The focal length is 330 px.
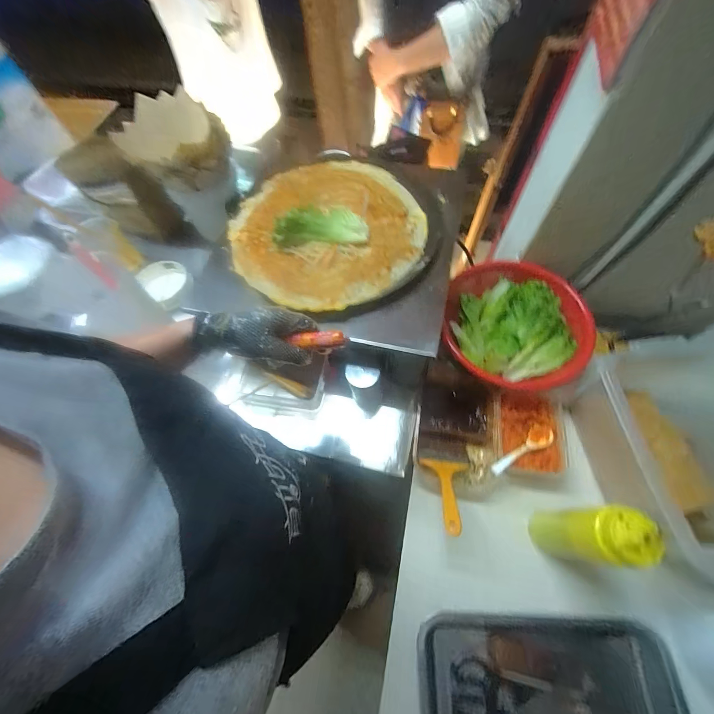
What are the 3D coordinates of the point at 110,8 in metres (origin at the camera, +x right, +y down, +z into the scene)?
(-0.792, -1.119, 1.050)

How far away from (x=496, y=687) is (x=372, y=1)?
1.578 meters

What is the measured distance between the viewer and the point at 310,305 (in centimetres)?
54.3

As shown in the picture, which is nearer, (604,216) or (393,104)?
(604,216)

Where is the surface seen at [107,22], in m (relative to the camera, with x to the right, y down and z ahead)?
(-0.831, -1.115, 1.091)

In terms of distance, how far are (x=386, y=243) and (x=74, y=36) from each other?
1.511 metres

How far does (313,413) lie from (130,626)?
53.1 centimetres

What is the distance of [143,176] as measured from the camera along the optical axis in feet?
2.424

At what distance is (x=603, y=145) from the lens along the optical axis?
1.661 ft

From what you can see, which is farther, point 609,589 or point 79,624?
point 609,589

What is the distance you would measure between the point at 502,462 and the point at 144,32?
5.402 ft

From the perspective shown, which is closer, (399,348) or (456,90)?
(399,348)

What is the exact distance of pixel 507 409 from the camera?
62.9 centimetres

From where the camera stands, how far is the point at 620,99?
438mm

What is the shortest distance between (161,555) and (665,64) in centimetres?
70.2

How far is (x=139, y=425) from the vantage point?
0.231m

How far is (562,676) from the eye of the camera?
47.6 cm

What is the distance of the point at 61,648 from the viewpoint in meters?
0.127

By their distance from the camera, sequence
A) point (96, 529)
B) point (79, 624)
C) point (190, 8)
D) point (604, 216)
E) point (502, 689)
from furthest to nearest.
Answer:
1. point (190, 8)
2. point (604, 216)
3. point (502, 689)
4. point (96, 529)
5. point (79, 624)

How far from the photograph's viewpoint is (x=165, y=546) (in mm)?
177

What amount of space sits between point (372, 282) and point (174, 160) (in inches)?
20.44

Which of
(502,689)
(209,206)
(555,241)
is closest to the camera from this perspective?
(502,689)

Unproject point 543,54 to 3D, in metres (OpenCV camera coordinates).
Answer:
(0.388, -0.629, 0.681)
